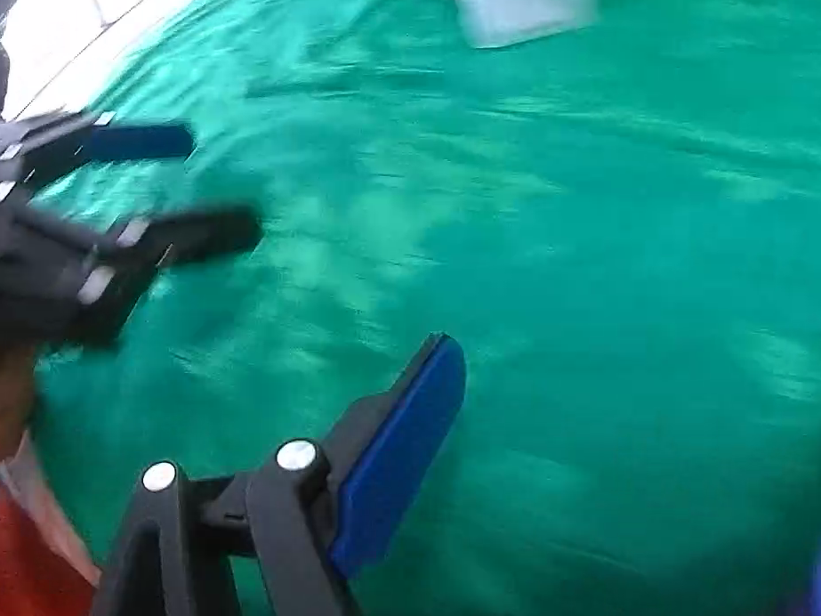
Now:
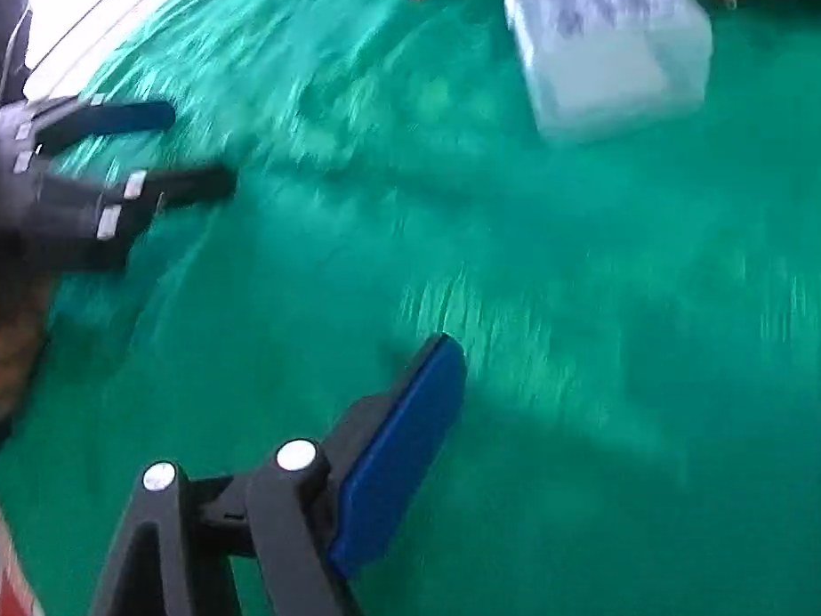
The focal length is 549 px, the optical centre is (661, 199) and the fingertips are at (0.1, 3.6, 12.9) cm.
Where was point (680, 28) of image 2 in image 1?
out of view
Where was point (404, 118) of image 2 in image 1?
[381, 52]
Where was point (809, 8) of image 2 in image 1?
out of view
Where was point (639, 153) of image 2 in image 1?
[542, 48]
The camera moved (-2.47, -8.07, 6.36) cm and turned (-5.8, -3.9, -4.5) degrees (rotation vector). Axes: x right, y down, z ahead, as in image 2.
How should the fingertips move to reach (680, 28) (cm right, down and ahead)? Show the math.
Match in image 1: out of view, so can't triangulate
Estimated depth ~ 16.3 cm
Right of the camera = (x - centre x) * depth / focal length = (680 - 661) * 16.3 / 549 = 0.6 cm
Down from the camera = (y - centre y) * depth / focal length = (28 - 199) * 16.3 / 549 = -5.1 cm
Offset = (right, down, depth) - fingertips = (0.6, -5.1, 16.3) - (0.1, 3.6, 12.9) = (0.5, -8.7, 3.4) cm
Between the fingers? no
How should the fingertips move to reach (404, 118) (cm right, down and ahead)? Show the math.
Match in image 1: (381, 52)
Lens distortion: too large to triangulate
Estimated depth ~ 18.3 cm
Right of the camera ~ -9.4 cm
Down from the camera ~ -2.9 cm
Offset = (right, down, depth) - fingertips = (-9.4, -2.9, 18.3) - (0.1, 3.6, 12.9) = (-9.5, -6.5, 5.4) cm
Between the fingers? no
